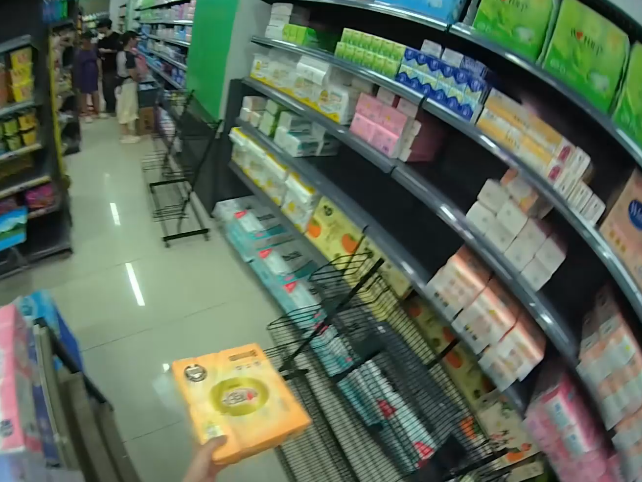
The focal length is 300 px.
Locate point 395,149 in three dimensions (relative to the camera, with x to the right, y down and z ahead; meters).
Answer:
(0.314, -0.376, 1.176)

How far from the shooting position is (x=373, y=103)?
1156 millimetres

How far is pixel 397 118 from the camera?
1.120 metres

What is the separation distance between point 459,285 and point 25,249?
271.9cm

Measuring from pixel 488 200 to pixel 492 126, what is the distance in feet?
0.841

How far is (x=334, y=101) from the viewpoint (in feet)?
4.357

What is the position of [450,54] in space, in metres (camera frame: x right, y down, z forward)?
(0.464, -0.641, 0.817)

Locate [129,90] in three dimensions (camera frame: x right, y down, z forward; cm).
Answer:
(-263.2, -229.2, 330.3)

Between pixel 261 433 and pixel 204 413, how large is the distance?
0.418 ft

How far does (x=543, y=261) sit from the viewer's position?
80.7 centimetres

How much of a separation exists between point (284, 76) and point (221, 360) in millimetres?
1555

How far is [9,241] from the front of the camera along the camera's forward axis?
44.91 inches

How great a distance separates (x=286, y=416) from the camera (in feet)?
1.914

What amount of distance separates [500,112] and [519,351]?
78.8cm

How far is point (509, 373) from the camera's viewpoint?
822mm

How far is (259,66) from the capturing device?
1752 millimetres

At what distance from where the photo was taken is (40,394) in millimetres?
390
